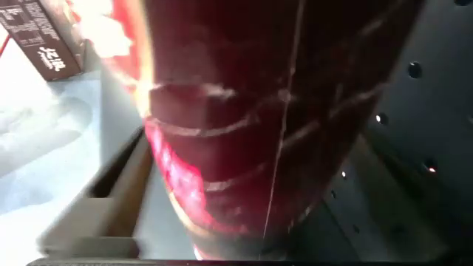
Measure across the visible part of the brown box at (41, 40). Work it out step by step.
Real span ≈ 8.1 cm
Edge pixels: (15, 40), (83, 40)
Span in the image = 83 - 15 = 68 px
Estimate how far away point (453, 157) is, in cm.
8.0
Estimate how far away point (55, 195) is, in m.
0.194
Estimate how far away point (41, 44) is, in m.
0.250
